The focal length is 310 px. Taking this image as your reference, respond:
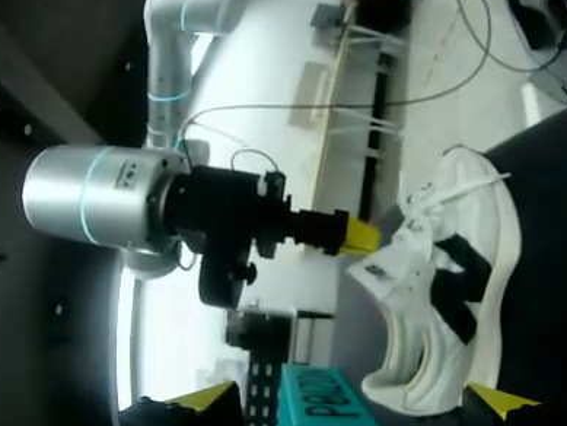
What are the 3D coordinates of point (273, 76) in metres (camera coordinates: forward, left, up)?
(3.726, 0.206, 1.763)

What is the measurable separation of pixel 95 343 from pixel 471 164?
11.672 ft

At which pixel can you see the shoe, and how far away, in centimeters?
(446, 293), 23.4 centimeters

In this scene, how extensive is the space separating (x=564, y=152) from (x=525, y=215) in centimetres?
7.5

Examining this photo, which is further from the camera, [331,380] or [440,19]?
[440,19]

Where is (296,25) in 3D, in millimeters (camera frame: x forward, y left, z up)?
(3931, -26, 2760)

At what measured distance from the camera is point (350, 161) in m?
3.484

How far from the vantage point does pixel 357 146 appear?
3.525 meters

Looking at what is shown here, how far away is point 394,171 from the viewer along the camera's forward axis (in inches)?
112.90

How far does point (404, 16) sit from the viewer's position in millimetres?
3466

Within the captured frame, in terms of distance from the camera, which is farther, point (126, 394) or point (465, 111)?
point (126, 394)

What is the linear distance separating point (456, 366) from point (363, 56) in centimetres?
426.5

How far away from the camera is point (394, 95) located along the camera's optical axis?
10.853ft

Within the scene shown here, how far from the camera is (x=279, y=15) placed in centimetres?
396.6

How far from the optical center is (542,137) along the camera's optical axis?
21.2 cm

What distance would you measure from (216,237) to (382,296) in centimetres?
14.9

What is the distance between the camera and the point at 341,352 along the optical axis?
30.89 inches

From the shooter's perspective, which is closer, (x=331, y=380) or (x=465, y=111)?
(x=331, y=380)
